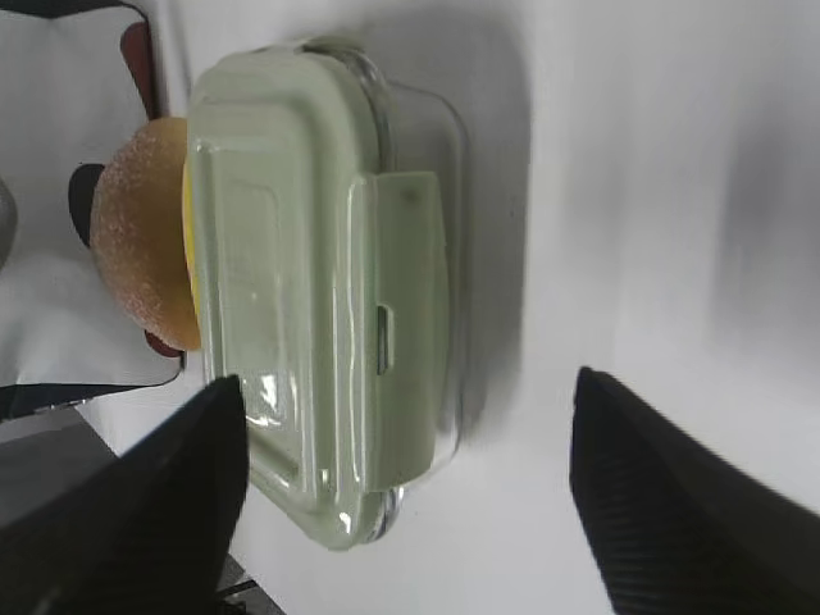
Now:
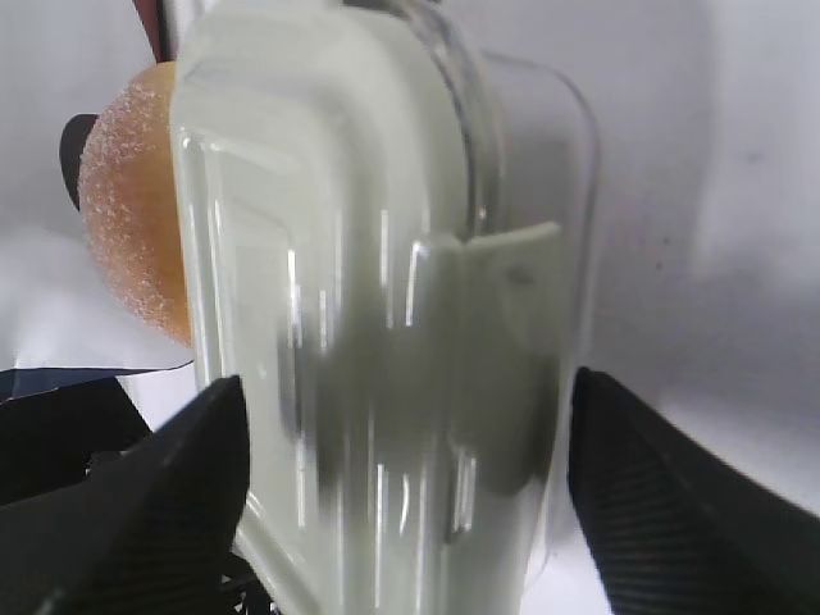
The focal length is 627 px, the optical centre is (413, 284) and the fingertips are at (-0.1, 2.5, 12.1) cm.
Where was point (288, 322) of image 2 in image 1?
[273, 255]
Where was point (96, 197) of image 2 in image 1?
[109, 218]
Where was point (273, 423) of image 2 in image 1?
[262, 340]
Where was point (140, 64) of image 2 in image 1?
[135, 126]
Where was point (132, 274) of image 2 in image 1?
[136, 279]
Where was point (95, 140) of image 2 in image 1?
[108, 174]
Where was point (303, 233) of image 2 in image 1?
[283, 190]
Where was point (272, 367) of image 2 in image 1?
[261, 289]
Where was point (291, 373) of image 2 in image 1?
[275, 291]
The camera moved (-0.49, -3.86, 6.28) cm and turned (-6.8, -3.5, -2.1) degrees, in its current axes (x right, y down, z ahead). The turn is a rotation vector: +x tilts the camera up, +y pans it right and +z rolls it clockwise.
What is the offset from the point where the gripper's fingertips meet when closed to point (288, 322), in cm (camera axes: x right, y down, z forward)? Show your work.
Match in image 1: (273, 255)
Lens distortion: small
Corrected for the turn = (273, 255) rotated by (6.8, 3.5, 2.1) degrees = (314, 176)
Shift in y = 176 - 322 = -146 px
Pixels from centre = 176 - 284 = -108 px
Depth = (focal length * move down - pixels from centre * move ahead) / shift = (627 * (-3.86) - (-108) * 6.28) / (-146) = (-2420.22 - (-678.24)) / (-146) = -1741.98 / (-146) = 11.9 cm
Right of the camera = (x - centre x) * depth / focal length = (288 - 413) * 11.9 / 627 = -2.4 cm
Down from the camera = (y - centre y) * depth / focal length = (322 - 284) * 11.9 / 627 = 0.7 cm
Offset = (right, down, depth) - fingertips = (-2.4, 0.7, 11.9) - (-0.1, 2.5, 12.1) = (-2.3, -1.8, -0.2) cm
Between the fingers? maybe
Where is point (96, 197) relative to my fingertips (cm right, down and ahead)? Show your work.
Match in image 1: (109, 218)
Lens distortion: small
Corrected for the turn = (109, 218) rotated by (6.8, 3.5, 2.1) degrees = (153, 134)
Shift in y = 134 - 197 = -63 px
Pixels from centre = 134 - 284 = -150 px
Depth = (focal length * move down - pixels from centre * move ahead) / shift = (627 * (-3.86) - (-150) * 6.28) / (-63) = (-2420.22 - (-942)) / (-63) = -1478.22 / (-63) = 23.5 cm
Right of the camera ≈ -11.7 cm
Down from the camera ≈ -3.2 cm
Offset = (right, down, depth) - fingertips = (-11.7, -3.2, 23.5) - (-0.1, 2.5, 12.1) = (-11.6, -5.7, 11.4) cm
Between the fingers? no
